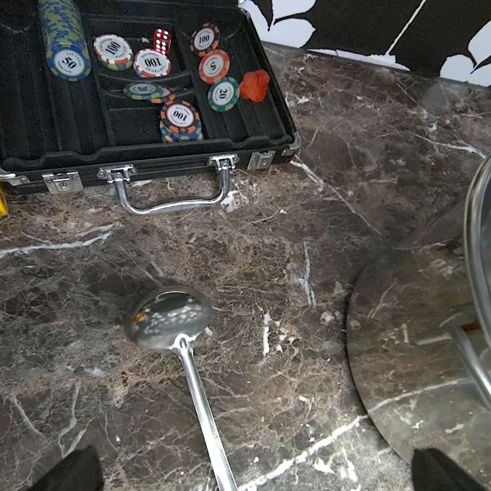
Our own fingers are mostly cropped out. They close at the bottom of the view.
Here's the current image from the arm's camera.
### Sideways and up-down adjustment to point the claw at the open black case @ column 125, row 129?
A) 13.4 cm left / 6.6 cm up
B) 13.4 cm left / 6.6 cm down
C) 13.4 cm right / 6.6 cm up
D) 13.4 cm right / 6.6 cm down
A) 13.4 cm left / 6.6 cm up

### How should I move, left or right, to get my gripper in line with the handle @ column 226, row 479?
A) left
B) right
A) left

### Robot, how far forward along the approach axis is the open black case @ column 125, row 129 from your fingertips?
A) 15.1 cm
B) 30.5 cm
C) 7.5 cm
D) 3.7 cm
B) 30.5 cm

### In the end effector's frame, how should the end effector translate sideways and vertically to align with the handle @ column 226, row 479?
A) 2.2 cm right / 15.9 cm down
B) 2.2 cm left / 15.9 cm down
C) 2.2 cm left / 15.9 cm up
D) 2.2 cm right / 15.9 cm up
B) 2.2 cm left / 15.9 cm down

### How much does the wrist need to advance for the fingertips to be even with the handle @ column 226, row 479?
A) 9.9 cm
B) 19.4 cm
A) 9.9 cm

